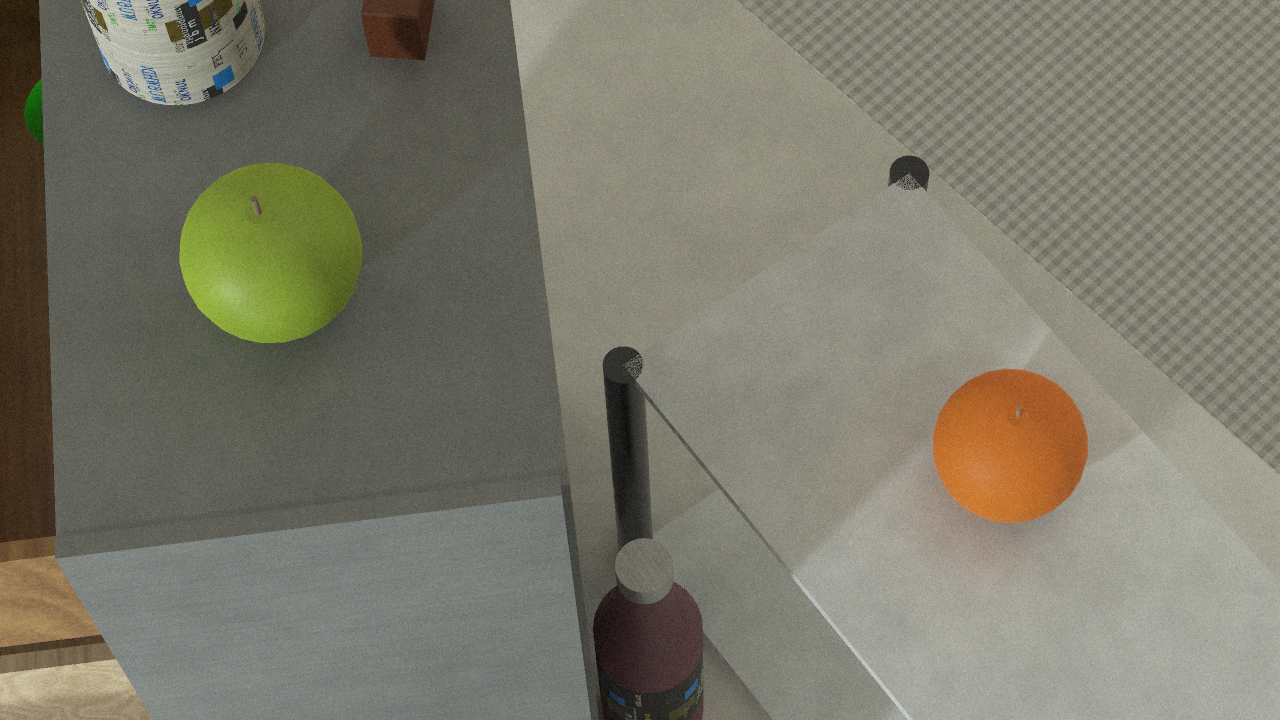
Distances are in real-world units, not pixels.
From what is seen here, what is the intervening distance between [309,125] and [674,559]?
2.006 ft

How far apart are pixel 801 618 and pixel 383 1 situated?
652 mm

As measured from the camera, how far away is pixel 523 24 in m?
1.785

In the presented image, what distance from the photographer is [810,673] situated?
1574 mm

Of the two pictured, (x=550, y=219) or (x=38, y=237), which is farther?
(x=550, y=219)

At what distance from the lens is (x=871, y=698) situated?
1567 millimetres

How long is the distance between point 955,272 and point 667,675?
0.876 ft

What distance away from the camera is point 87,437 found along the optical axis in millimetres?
999

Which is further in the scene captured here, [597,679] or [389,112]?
[597,679]

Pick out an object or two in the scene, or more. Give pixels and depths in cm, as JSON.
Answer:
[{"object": "bottle", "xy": [648, 640], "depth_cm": 141.5}]

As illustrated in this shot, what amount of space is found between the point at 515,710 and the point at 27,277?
28.9 centimetres

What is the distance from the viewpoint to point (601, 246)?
1.710m

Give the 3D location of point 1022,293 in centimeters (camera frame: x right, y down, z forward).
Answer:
(24.3, -4.2, 168.8)

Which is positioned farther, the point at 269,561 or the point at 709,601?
the point at 709,601

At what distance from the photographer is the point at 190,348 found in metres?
1.014

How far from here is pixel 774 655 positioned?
1580 millimetres

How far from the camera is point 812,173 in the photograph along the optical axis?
1730 millimetres

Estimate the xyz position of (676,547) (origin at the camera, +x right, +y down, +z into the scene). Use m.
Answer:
(0.022, 0.114, 1.611)
